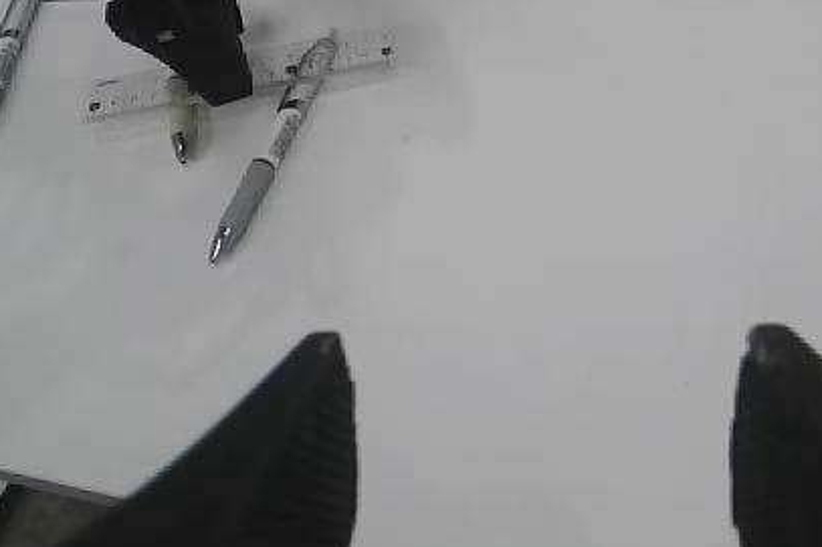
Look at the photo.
Compared with the jaws, the silver pen near (316, 61) is off to the left.
Compared with the jaws, the whitish ruler is off to the left.
The whitish ruler is at a depth of 52.6 cm.
In the pointing direction, the distance still to close between the jaws and the silver pen near (316, 61) is 39.8 cm.
